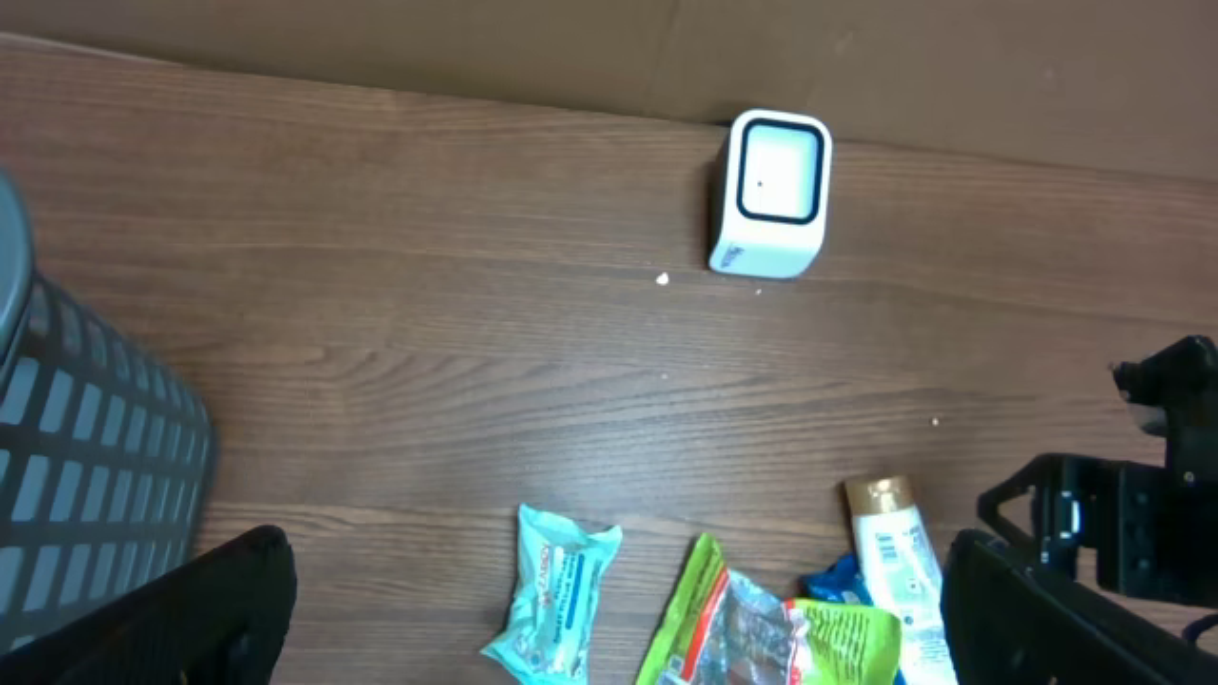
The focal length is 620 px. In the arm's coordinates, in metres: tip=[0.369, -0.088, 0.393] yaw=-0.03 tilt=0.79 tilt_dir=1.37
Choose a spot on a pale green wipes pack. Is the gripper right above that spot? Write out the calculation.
Pale green wipes pack: pixel (564, 558)
Spot straight below the gripper: (521, 550)
Gap right in the picture: about 0.030 m
Gap up in the picture: about -0.005 m
Picture right, in the arm's axes = (cos(yaw), sin(yaw)) = (cos(-0.03), sin(-0.03)) = (1.000, -0.030)
Picture up, in the arm's axes = (-sin(yaw), cos(yaw)) = (0.030, 1.000)
Move = gap right * picture right + gap up * picture up = 0.030 * (1.000, -0.030) + (-0.005) * (0.030, 1.000) = (0.030, -0.006) m
Goal = tip + move = (0.369, -0.088) + (0.030, -0.006) = (0.399, -0.094) m
Length of the move = sqrt(0.030^2 + (-0.006)^2) = 0.031 m
Lined up (within 0.02 m)? 0.031 >= 0.02, so no
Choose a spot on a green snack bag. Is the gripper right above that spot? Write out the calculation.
Green snack bag: pixel (737, 636)
Spot straight below the gripper: (521, 550)
Gap right in the picture: about 0.156 m
Gap up in the picture: about -0.057 m
Picture right, in the arm's axes = (cos(yaw), sin(yaw)) = (cos(-0.03), sin(-0.03)) = (1.000, -0.030)
Picture up, in the arm's axes = (-sin(yaw), cos(yaw)) = (0.030, 1.000)
Move = gap right * picture right + gap up * picture up = 0.156 * (1.000, -0.030) + (-0.057) * (0.030, 1.000) = (0.154, -0.062) m
Goal = tip + move = (0.369, -0.088) + (0.154, -0.062) = (0.523, -0.150) m
Length of the move = sqrt(0.154^2 + (-0.062)^2) = 0.166 m
Lined up (within 0.02 m)? 0.166 >= 0.02, so no
